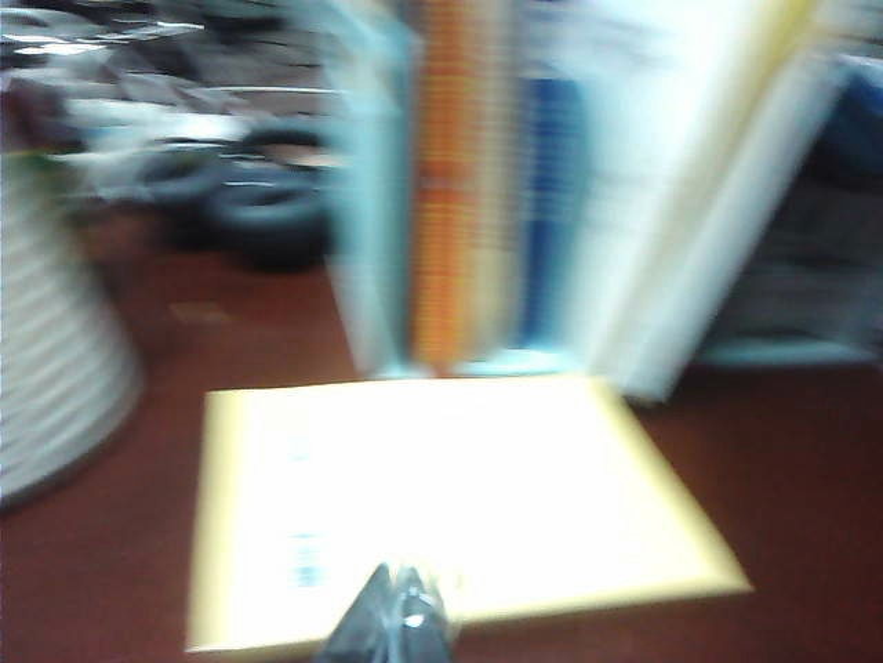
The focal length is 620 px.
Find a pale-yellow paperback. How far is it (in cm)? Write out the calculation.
Position in the image: (442, 513)
Edges: (195, 524), (688, 492)
Size in pixels = √((688 - 195)² + (524 - 492)²) = 494 px
Physical size ≈ 20.9 cm
Depth = focal length × physical size / size in pixels = 620 × 20.9 / 494 = 26.2 cm
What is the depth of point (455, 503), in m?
0.261
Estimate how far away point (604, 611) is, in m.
0.226
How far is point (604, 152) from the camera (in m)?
0.310
